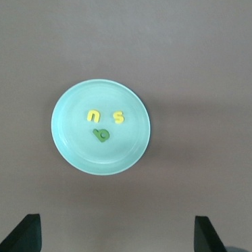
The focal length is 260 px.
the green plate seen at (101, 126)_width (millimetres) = 201
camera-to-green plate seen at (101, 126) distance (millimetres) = 542
